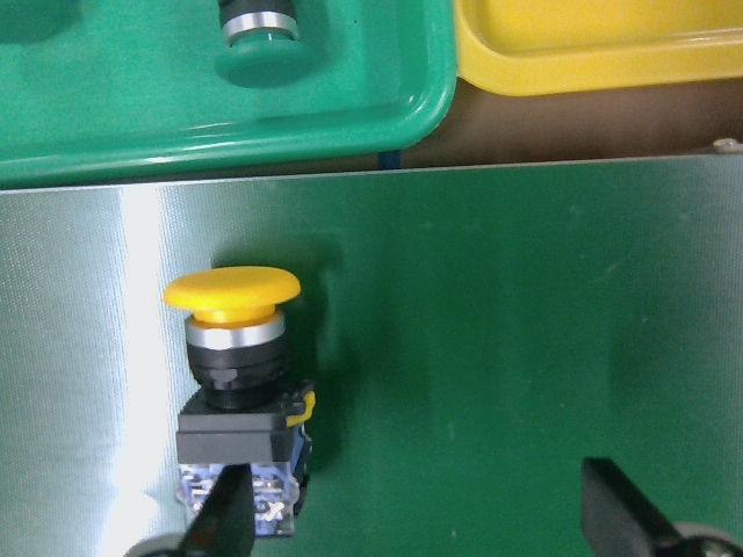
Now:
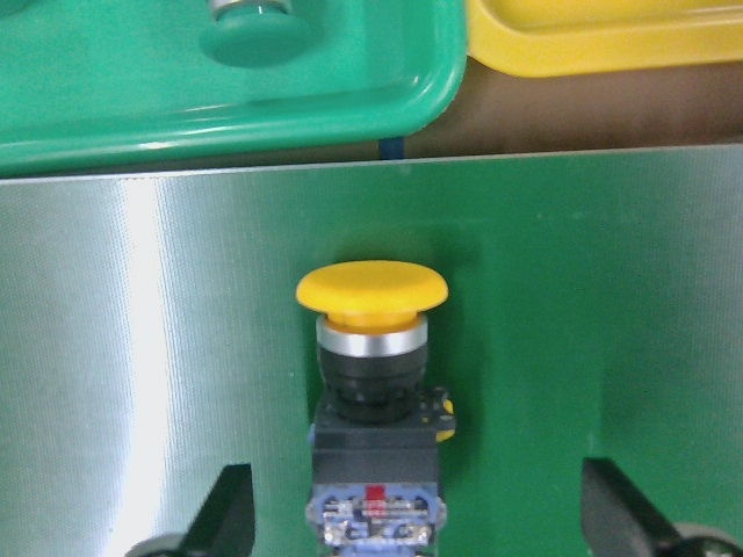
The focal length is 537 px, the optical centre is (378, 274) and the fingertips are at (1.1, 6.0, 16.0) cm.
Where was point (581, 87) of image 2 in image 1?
[564, 104]
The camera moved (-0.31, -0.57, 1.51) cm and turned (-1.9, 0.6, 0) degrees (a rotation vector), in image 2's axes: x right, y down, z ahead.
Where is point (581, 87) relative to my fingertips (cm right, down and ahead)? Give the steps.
Same point in image 1: (564, 104)
Lens distortion: small
Corrected for the turn = (564, 104) rotated by (1.9, -0.6, 0) degrees = (560, 85)
Shift in x = 560 - 581 = -21 px
Pixels from centre = 560 - 378 = 182 px
Depth = (focal length * move right - pixels from centre * move ahead) / shift = (537 * (-0.31) - 182 * 1.51) / (-21) = (-166.47 - 274.82) / (-21) = -441.29 / (-21) = 21.0 cm
Right of the camera = (x - centre x) * depth / focal length = (581 - 378) * 21.0 / 537 = 7.9 cm
Down from the camera = (y - centre y) * depth / focal length = (87 - 274) * 21.0 / 537 = -7.3 cm
From the fingertips = (right, down, depth) - fingertips = (7.9, -7.3, 21.0) - (1.1, 6.0, 16.0) = (6.8, -13.3, 5.0) cm
Would closing now pinch that exact spot? no
